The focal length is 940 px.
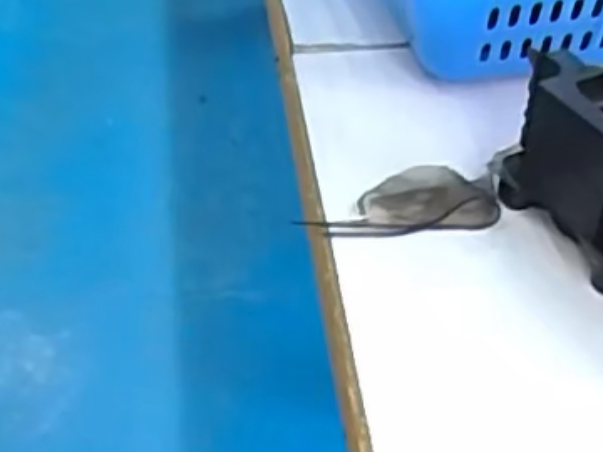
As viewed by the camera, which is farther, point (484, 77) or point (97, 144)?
point (97, 144)

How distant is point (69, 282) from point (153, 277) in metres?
0.12

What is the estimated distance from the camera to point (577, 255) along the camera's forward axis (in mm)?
279

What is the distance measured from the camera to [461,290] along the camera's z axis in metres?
0.29

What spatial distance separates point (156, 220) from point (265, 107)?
1.009 ft

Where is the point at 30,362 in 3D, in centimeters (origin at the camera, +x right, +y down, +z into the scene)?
(-35.2, 17.7, 126.2)

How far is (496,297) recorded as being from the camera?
0.29m

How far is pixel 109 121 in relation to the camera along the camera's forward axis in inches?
67.40

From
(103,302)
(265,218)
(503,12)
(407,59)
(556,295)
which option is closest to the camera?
(556,295)

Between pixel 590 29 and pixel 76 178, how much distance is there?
4.363 ft

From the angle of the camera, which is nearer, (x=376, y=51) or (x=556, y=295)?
(x=556, y=295)

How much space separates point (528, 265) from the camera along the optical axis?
285 mm

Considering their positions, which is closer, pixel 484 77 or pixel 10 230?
pixel 484 77

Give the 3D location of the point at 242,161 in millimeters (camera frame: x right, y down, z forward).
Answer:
(-102, -112, 1639)

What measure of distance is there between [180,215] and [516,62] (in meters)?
1.23

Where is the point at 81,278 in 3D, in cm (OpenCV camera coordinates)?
(-31.5, 7.5, 137.6)

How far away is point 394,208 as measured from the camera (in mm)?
297

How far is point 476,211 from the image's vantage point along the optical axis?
0.955 ft

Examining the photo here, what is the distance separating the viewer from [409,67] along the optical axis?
1.205ft

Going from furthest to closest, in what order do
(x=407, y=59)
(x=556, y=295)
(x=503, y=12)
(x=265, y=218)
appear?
(x=265, y=218) > (x=407, y=59) > (x=503, y=12) > (x=556, y=295)

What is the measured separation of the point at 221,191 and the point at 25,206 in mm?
309

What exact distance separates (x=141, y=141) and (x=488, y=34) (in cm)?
140.6

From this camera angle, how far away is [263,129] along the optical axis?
5.411 feet
